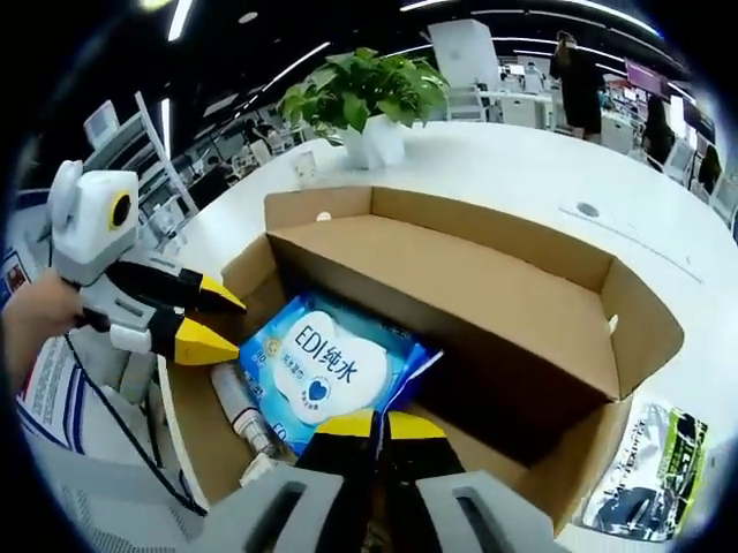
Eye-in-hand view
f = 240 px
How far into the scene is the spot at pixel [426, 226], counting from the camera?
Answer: 26.9 cm
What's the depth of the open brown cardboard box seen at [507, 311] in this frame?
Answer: 10.8 cm
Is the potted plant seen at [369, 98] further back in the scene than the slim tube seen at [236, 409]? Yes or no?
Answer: yes
